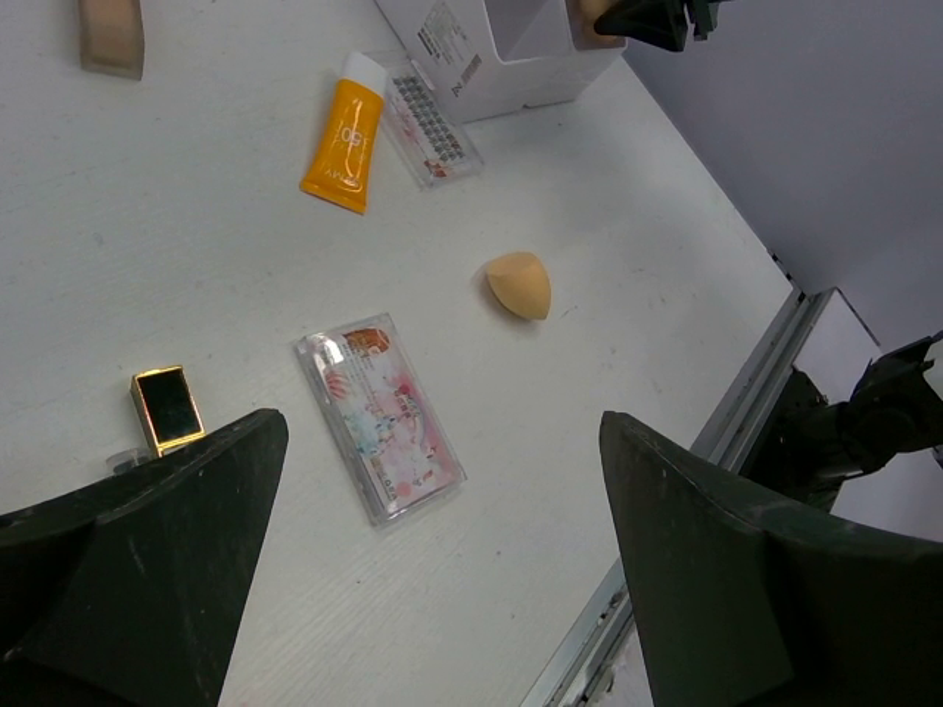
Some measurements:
The gap from the gripper tips to the orange tube at pixel (x=339, y=176) is around two hundred eighty-six millimetres.
The gap from the gripper tips to the white box at pixel (x=495, y=58) is around three hundred sixty-five millimetres.
